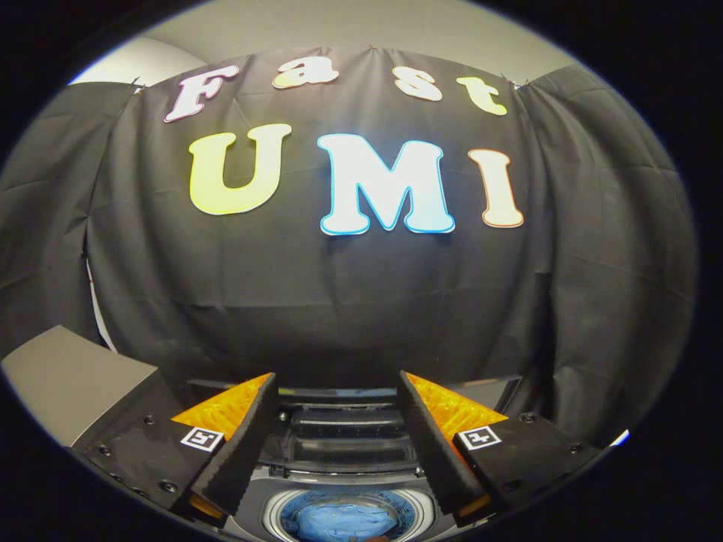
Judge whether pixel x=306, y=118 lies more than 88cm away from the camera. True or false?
False
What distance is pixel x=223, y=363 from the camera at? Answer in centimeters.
Approximately 61.7cm
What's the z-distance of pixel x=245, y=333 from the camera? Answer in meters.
Approximately 0.597m
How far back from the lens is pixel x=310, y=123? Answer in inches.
Approximately 22.9in
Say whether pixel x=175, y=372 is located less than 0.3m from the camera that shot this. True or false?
False
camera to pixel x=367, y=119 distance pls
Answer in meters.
Approximately 0.579m
